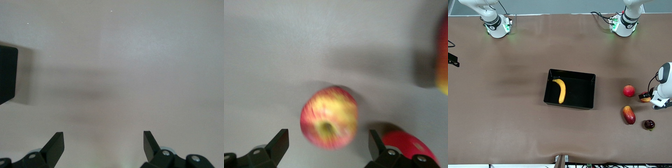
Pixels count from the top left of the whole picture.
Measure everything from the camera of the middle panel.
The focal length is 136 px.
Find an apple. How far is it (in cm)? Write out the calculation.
Pixel: (329, 118)
Edges: (300, 116), (357, 119)
Size in the image = √((357 − 300)² + (119 − 116)²) = 57 px
Real size ≈ 6.5 cm
Depth = focal length × real size / size in the image = 136 × 6.5 / 57 = 15.5 cm
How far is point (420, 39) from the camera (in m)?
0.168
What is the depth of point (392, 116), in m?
0.202
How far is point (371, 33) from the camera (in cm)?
17.4
